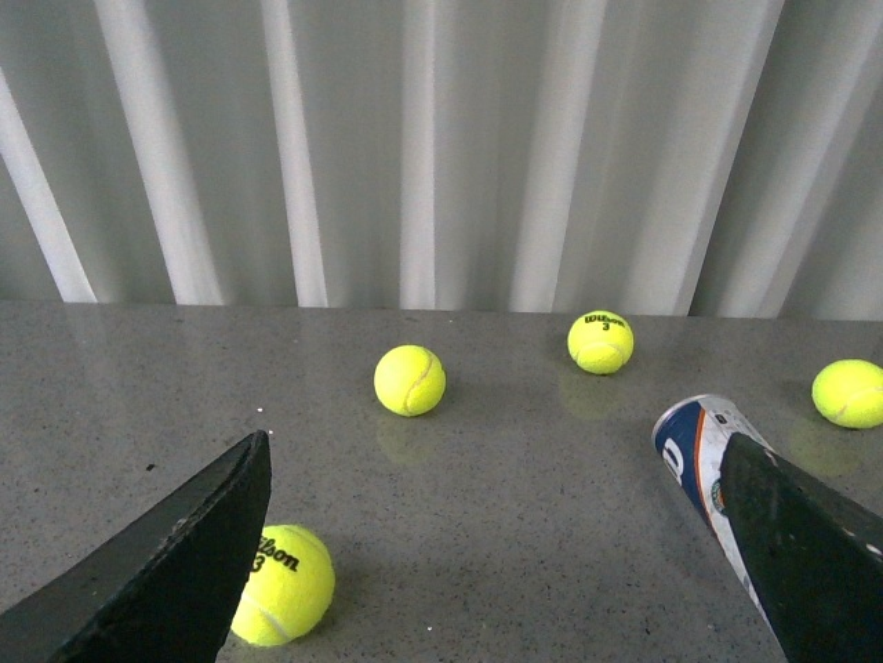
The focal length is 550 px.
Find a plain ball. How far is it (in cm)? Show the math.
Location: (409, 380)
Edges: (374, 381), (446, 381)
Size in pixels = 446 - 374 = 72 px
True size ≈ 6.6 cm
Depth = focal length * true size / size in pixels = 550 * 6.6 / 72 = 50.4 cm
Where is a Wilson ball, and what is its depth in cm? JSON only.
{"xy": [283, 584], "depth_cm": 30.9}
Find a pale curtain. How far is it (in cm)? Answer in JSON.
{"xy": [414, 140], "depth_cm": 60.5}
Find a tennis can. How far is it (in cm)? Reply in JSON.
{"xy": [694, 445], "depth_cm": 38.2}
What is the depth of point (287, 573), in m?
0.312
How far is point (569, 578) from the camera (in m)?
0.385
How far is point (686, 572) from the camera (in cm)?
39.1
